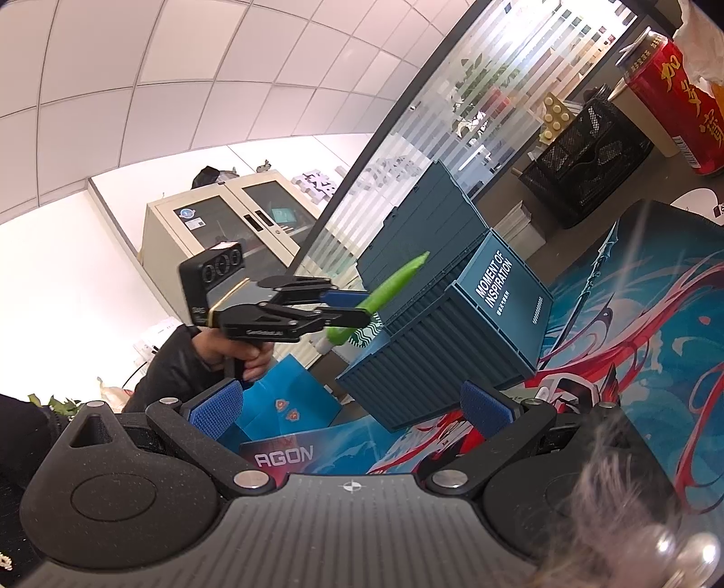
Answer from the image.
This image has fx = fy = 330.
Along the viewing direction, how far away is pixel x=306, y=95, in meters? 2.808 m
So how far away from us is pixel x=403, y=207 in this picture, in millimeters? 396 mm
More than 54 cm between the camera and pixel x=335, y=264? yes
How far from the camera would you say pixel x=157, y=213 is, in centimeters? 124.7 cm
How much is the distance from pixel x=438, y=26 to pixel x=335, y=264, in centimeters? 419.8 cm
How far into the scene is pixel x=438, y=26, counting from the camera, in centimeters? 308.1 cm
